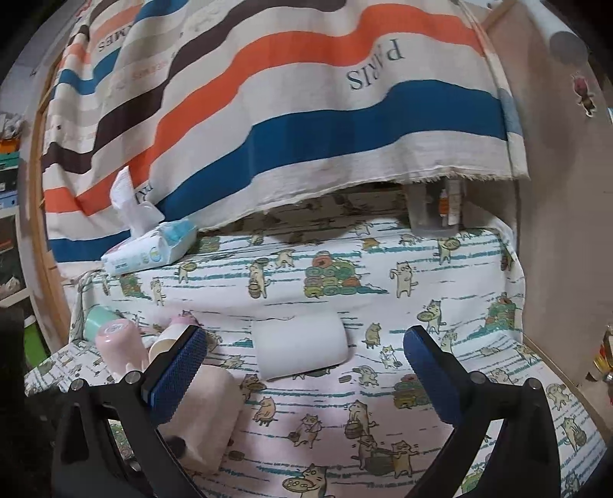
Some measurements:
<question>Along the optical axis, what's the offset from the white cup at (301,347) to the spot at (217,341)?
[A] 11.9 cm [B] 5.8 cm</question>
<answer>A</answer>
<question>The spot at (206,266) — depth?
[A] 15.5 cm [B] 73.9 cm [C] 161.5 cm [D] 33.8 cm</question>
<answer>D</answer>
<question>I'd like the distance from the camera to the spot at (422,79).
[A] 18.3 cm [B] 57.6 cm [C] 102.3 cm [D] 32.5 cm</question>
<answer>A</answer>
<question>The spot at (271,179) or the spot at (163,228), farther from camera?
[A] the spot at (163,228) [B] the spot at (271,179)</question>
<answer>A</answer>
<question>Estimate how far from the lens the spot at (341,201) is.
[A] 44.4 cm [B] 25.3 cm</question>
<answer>A</answer>
<question>What's the range from the camera to the spot at (211,75)?
[A] 50.3 cm [B] 27.6 cm</question>
<answer>B</answer>
<question>dist the spot at (217,341) to the white cup at (301,347)?
[A] 19.7 cm [B] 31.0 cm [C] 8.0 cm [D] 12.6 cm</question>
<answer>A</answer>
